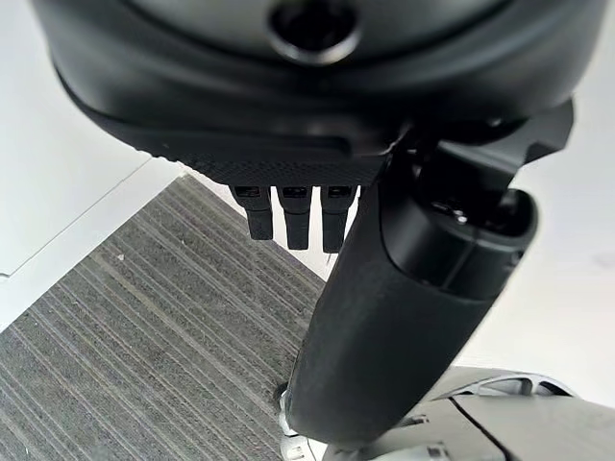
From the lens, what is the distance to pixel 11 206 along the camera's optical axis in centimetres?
44.8

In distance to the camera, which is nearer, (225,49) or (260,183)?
(225,49)

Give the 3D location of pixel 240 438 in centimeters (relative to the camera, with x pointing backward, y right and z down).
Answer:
(-49.8, -13.8, 33.2)

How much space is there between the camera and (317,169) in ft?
0.250

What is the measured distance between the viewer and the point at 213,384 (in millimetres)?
516

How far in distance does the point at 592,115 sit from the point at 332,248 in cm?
13.2

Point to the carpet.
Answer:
(144, 335)

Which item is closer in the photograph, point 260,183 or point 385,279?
point 385,279

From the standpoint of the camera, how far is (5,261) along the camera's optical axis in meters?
0.515

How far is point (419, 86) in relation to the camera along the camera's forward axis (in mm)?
47

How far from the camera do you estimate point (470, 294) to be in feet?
0.188

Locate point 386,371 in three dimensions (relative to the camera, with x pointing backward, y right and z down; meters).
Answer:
(-0.071, 0.016, 0.031)

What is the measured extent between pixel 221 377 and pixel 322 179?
0.538 m

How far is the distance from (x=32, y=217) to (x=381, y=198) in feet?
2.195

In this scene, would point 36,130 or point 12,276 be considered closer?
point 36,130

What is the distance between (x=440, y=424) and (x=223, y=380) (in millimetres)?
491

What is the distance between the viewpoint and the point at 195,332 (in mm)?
538

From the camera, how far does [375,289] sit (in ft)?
0.204
